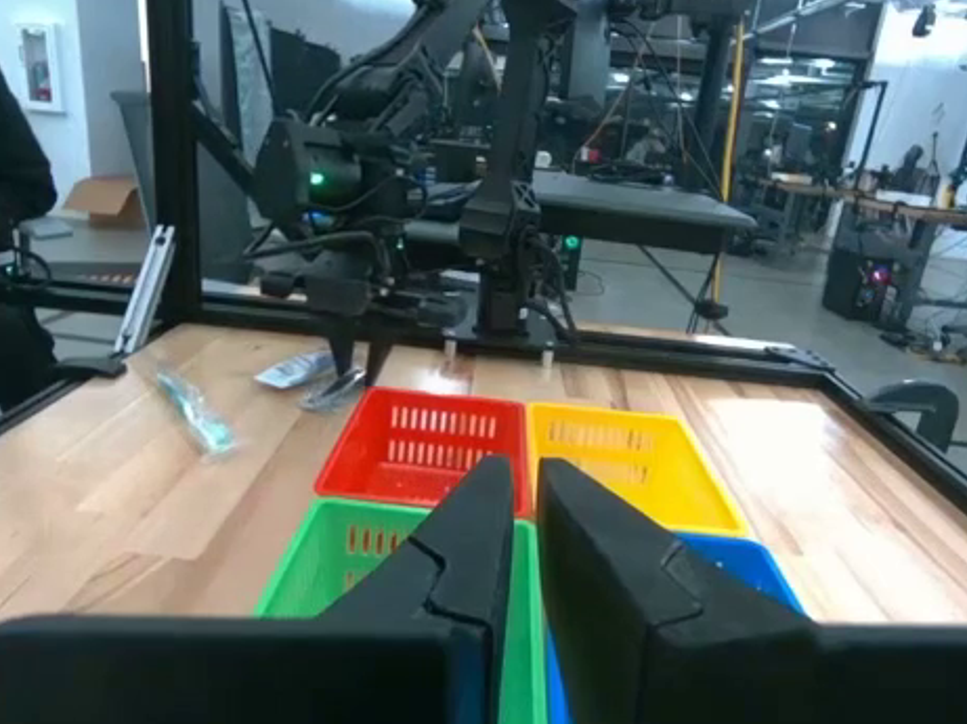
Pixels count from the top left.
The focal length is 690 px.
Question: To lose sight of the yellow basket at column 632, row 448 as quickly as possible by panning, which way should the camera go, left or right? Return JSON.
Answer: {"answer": "left"}

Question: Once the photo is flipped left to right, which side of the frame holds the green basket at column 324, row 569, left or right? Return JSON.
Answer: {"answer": "right"}

